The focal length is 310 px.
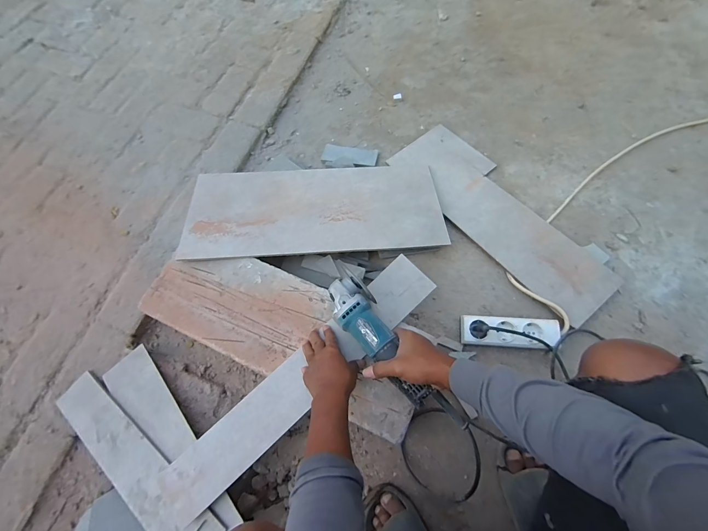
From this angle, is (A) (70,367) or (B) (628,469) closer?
(B) (628,469)

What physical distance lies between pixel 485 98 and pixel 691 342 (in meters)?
0.792

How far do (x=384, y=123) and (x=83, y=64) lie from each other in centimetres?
103.8

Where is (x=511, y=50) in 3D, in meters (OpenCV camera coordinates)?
(0.511, -0.699, 1.009)

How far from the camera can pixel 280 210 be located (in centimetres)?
74.8

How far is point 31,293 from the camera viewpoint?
29.59 inches

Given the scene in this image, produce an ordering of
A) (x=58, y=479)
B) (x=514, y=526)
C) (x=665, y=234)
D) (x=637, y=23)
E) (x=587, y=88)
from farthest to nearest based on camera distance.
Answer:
(x=637, y=23)
(x=587, y=88)
(x=665, y=234)
(x=58, y=479)
(x=514, y=526)

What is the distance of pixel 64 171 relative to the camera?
0.861 meters

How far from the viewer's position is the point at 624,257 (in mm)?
702

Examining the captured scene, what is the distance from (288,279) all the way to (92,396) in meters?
0.470

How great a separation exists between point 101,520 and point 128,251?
21.71 inches

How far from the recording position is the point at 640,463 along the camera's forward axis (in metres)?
0.258

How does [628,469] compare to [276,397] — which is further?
[276,397]

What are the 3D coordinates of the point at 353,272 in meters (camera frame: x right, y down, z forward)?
(-0.002, 0.016, 0.693)

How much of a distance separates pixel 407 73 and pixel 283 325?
2.947 ft

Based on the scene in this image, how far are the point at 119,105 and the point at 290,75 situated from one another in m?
0.526

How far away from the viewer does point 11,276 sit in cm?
76.4

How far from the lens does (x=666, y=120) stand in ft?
2.795

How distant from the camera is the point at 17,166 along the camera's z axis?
0.878 m

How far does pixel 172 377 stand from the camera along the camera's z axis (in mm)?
676

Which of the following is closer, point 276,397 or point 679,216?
point 276,397

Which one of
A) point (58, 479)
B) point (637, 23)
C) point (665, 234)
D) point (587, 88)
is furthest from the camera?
point (637, 23)

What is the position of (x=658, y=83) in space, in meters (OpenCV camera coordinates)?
(0.883, -0.528, 0.900)
